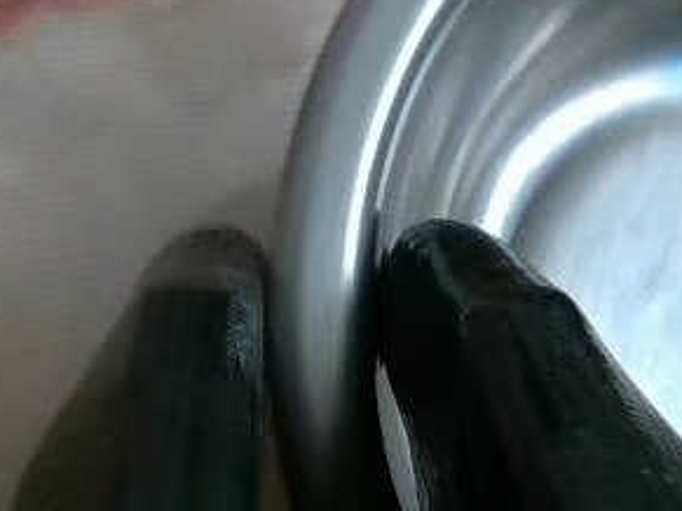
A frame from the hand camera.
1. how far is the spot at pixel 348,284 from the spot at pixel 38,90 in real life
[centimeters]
approx. 6.1 cm
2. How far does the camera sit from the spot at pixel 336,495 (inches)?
approx. 3.2 in
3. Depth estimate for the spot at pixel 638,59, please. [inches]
approx. 5.3 in
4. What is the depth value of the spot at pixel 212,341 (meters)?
approx. 0.069 m
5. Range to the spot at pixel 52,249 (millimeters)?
approx. 115 mm
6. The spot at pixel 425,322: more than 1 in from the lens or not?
yes
